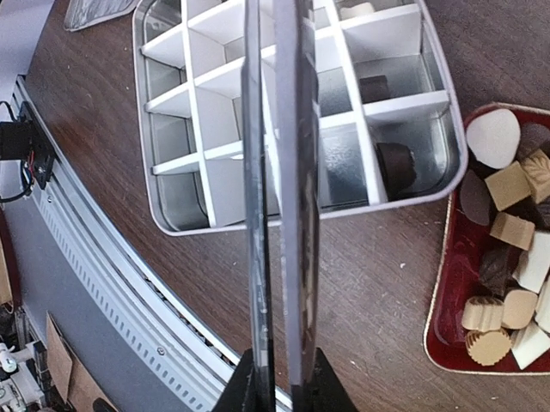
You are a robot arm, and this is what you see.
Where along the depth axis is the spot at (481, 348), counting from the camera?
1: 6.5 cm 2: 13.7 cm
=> 2
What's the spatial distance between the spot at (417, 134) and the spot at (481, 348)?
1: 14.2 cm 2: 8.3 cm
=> 1
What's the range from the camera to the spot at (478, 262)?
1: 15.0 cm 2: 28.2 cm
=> 1
